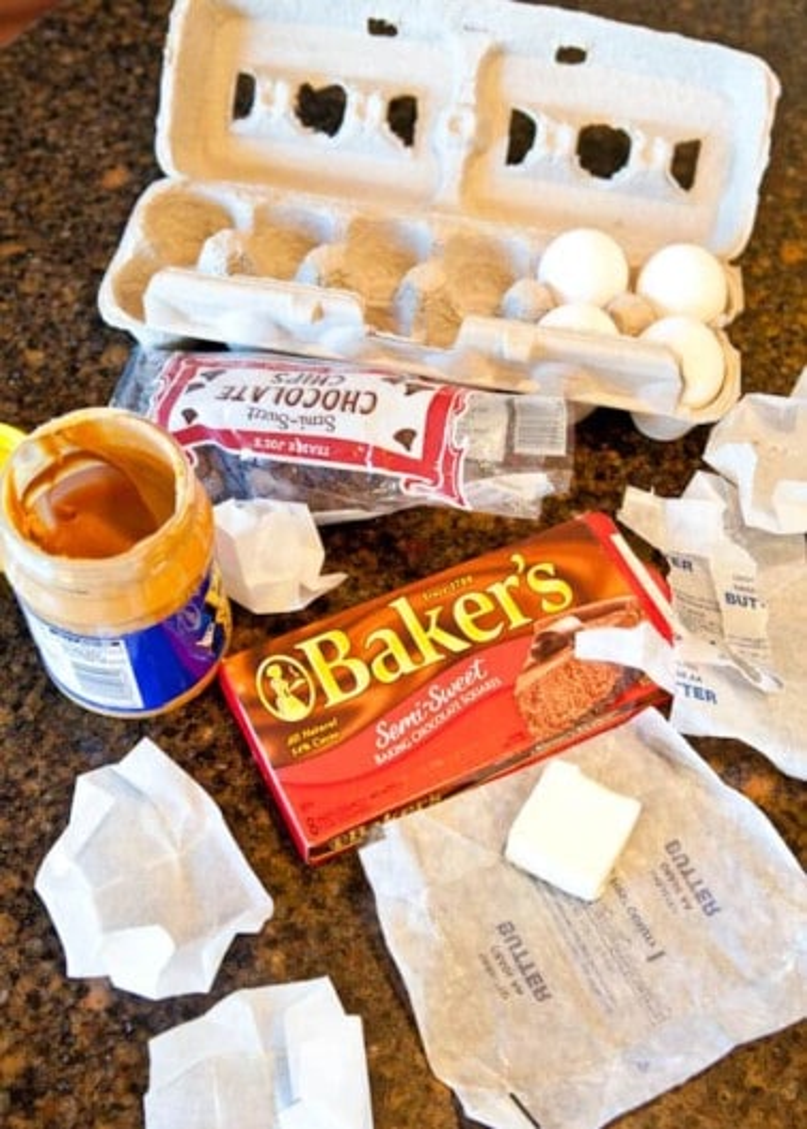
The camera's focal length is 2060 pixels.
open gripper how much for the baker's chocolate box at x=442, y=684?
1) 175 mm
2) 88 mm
2
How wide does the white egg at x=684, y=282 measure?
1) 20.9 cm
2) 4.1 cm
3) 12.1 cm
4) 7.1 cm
2
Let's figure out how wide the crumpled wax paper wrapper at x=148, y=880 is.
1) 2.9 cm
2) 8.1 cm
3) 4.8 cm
2
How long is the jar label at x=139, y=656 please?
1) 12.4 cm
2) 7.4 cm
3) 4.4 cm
2
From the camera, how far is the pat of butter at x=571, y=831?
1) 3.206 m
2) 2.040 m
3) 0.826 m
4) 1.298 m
3
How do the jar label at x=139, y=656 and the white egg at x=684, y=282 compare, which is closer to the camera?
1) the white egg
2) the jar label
2
